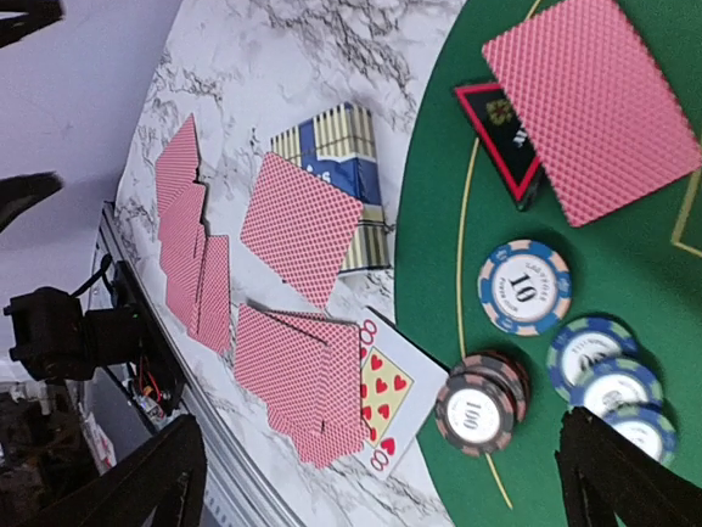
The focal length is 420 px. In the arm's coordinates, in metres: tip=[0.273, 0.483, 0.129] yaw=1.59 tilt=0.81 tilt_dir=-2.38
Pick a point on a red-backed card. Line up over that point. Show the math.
Red-backed card: at (301, 219)
Going straight down, the gripper lands at: (505, 371)
Offset right in the image ≈ -0.112 m
Offset up in the image ≈ 0.074 m
Image right, in the arm's axes = (cos(yaw), sin(yaw)) = (cos(1.59), sin(1.59)) = (-0.019, 1.000)
Image up, in the arm's axes = (-sin(yaw), cos(yaw)) = (-1.000, -0.019)
Move = offset right × image right + offset up × image up = -0.112 × (-0.019, 1.000) + 0.074 × (-1.000, -0.019) = (-0.072, -0.113) m
Goal = tip + move = (0.273, 0.483) + (-0.072, -0.113) = (0.201, 0.370) m
Distance to move = √((-0.072)² + (-0.113)²) = 0.134 m
Already lined up (within 0.02 m)? 0.134 ≥ 0.02, so no
